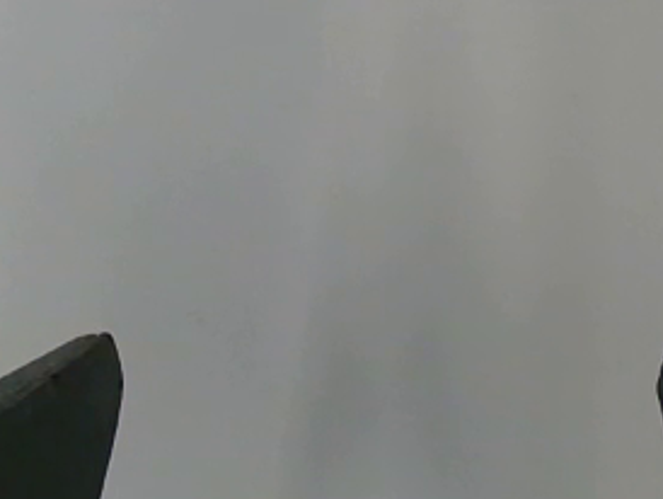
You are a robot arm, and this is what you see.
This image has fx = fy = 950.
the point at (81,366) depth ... 13.6 centimeters
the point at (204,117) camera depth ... 34.7 centimeters
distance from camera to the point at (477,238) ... 32.3 centimeters
